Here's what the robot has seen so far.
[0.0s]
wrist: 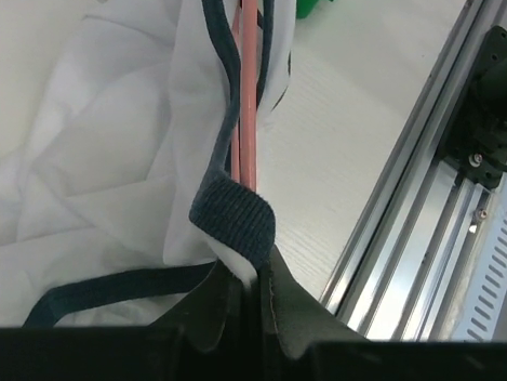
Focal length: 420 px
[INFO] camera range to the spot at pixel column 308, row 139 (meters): 0.371
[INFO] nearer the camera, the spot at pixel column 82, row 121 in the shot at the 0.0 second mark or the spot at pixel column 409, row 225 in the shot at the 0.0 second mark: spot at pixel column 82, row 121 in the shot at the 0.0 second mark
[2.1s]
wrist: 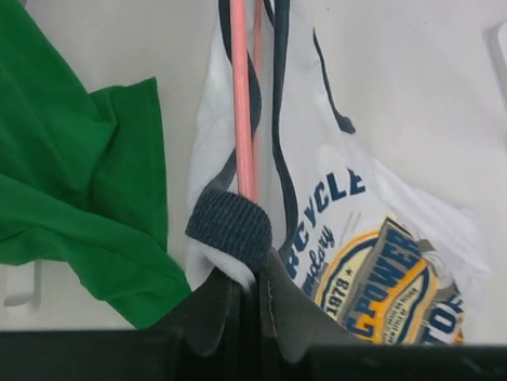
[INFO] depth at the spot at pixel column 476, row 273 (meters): 0.465
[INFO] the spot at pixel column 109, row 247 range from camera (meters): 0.422
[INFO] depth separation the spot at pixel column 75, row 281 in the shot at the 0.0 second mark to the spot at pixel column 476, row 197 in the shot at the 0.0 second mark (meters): 0.192
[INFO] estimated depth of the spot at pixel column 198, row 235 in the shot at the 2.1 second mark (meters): 0.112
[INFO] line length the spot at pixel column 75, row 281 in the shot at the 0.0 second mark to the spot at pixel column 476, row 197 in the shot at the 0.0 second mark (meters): 0.366
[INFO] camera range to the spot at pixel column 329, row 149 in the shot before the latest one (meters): 0.375
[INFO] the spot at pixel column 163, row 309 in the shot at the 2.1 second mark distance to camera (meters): 0.447
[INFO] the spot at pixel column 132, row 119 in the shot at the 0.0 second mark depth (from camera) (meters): 0.245
